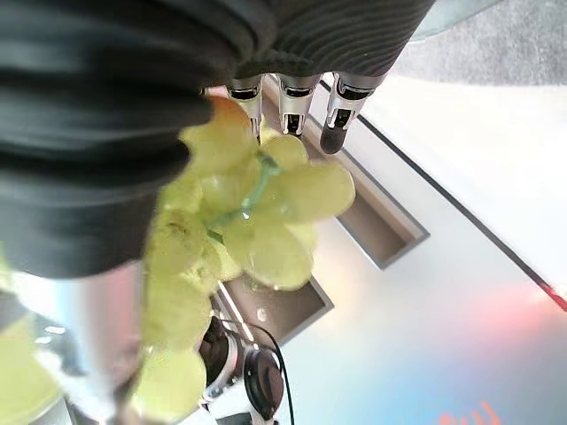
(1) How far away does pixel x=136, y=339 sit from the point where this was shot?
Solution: Approx. 0.087 meters.
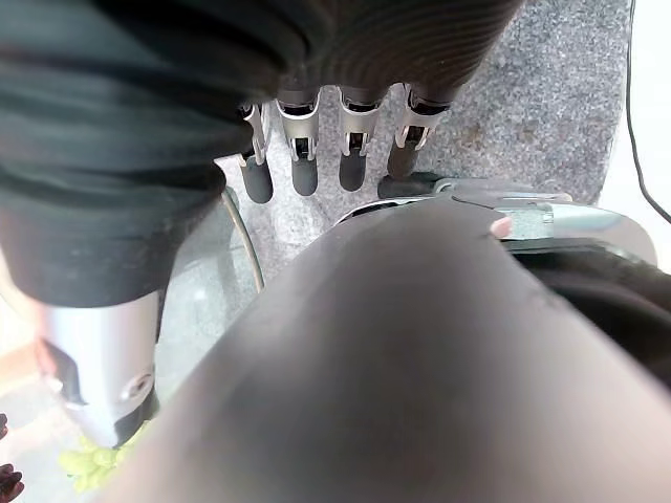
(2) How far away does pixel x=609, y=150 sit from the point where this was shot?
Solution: Approx. 0.507 meters.
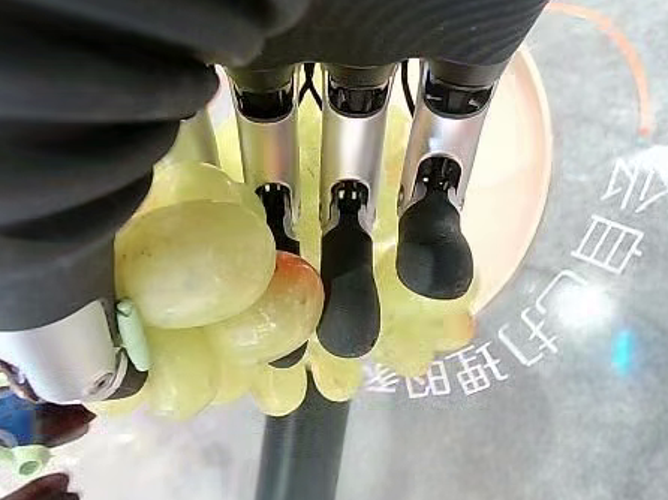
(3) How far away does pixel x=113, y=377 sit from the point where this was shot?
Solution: Approx. 0.089 meters.
